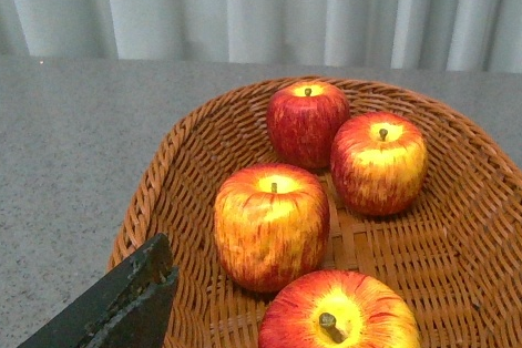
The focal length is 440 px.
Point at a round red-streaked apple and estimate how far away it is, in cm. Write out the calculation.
Pixel: (339, 337)
Endpoints: (259, 336), (419, 336)
Size in the image = 419 - 259 = 160 px
Real size ≈ 6.4 cm
Distance from the camera = focal length · real size / size in the image = 440 · 6.4 / 160 = 17.6 cm
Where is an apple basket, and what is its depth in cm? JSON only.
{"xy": [460, 255], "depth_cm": 29.5}
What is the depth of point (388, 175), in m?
0.296
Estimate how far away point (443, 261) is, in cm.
29.4
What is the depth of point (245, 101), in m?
0.394
